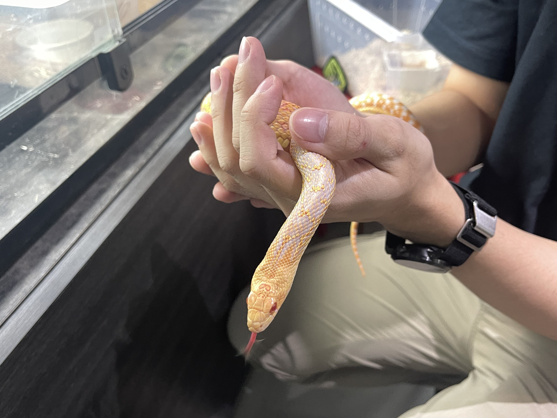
the watch buckle at <479, 226> est. width: 2.4 centimetres
the black wristwatch at <458, 246> depth (from camera): 32.8 centimetres
the watch buckle at <479, 226> depth from viewpoint: 32.2 centimetres
